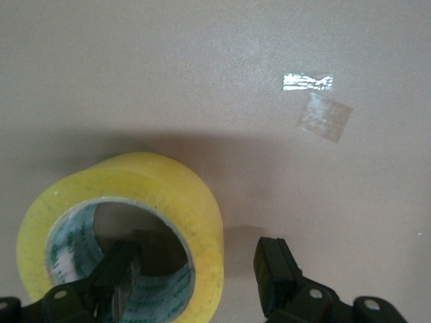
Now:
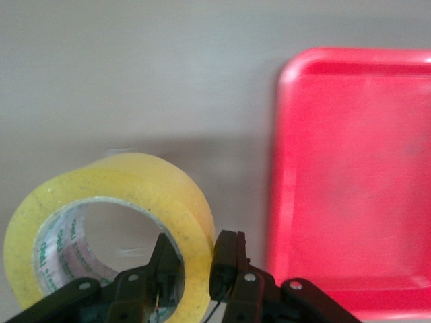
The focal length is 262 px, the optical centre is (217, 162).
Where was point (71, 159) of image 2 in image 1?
[217, 82]
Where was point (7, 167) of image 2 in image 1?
[98, 84]
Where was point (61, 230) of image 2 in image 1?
moved
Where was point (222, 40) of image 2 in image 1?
out of view
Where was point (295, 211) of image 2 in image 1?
out of view
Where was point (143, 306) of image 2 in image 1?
on the gripper
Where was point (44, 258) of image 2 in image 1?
moved
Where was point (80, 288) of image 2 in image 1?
on the gripper
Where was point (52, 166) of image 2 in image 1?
[179, 92]
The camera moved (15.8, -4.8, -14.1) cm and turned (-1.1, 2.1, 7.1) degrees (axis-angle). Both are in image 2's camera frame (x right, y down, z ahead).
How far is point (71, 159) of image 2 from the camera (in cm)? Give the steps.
Same point in image 1: (217, 82)
Lens distortion: small
Without the rotation = (217, 82) rotated by (1.1, -2.1, -7.1) degrees = (197, 78)
Disparity in x = 197 - 71 = 126 px
Pixels from centre = 197 - 217 = -20 px
Depth = (focal length * move right - pixels from centre * move ahead) / disparity = (262 * 15.8 - (-20) * (-14.1)) / 126 = (4139.6 - 282) / 126 = 3857.6 / 126 = 30.6 cm
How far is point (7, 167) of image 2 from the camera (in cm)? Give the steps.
Same point in image 1: (98, 84)
Lens distortion: small
Without the rotation = (98, 84) rotated by (1.1, -2.1, -7.1) degrees = (76, 93)
Disparity in y = 93 - 167 = -74 px
Pixels from centre = 93 - 162 = -69 px
Depth = (focal length * move down - pixels from centre * move ahead) / disparity = (262 * (-4.8) - (-69) * (-14.1)) / (-74) = (-1257.6 - 972.9) / (-74) = -2230.5 / (-74) = 30.1 cm
